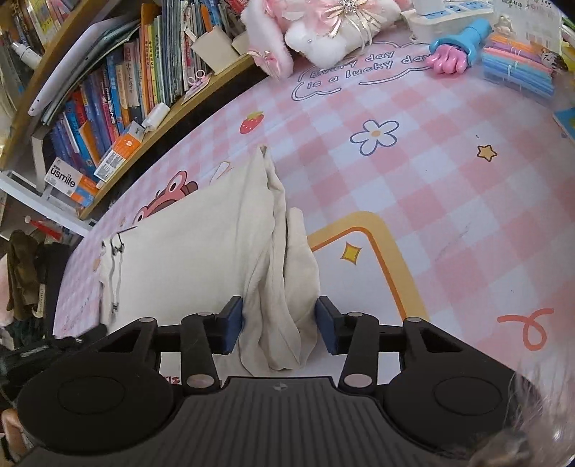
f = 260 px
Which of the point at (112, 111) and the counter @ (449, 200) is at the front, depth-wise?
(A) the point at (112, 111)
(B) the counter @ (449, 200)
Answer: B
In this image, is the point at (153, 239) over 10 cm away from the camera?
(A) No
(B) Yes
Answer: B
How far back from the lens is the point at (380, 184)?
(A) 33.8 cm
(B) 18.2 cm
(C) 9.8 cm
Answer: B
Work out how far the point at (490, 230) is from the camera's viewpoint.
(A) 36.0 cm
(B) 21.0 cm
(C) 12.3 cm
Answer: C
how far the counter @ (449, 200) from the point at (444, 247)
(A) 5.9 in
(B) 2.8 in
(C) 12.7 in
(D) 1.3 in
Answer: D
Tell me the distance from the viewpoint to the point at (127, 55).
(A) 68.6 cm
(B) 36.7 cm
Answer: B
